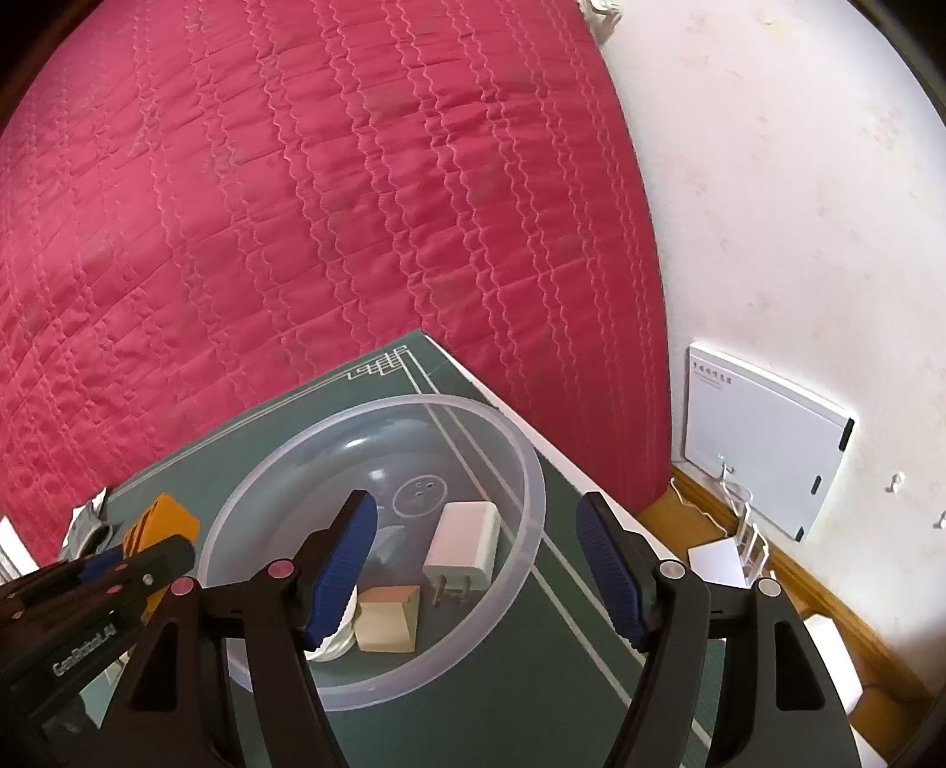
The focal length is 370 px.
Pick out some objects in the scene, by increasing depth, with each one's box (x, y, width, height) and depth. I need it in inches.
beige wooden block: [354, 585, 66, 68]; 5.4 in
white power adapter: [423, 501, 77, 103]; 6.1 in
clear plastic bowl: [198, 395, 348, 316]; 10.2 in

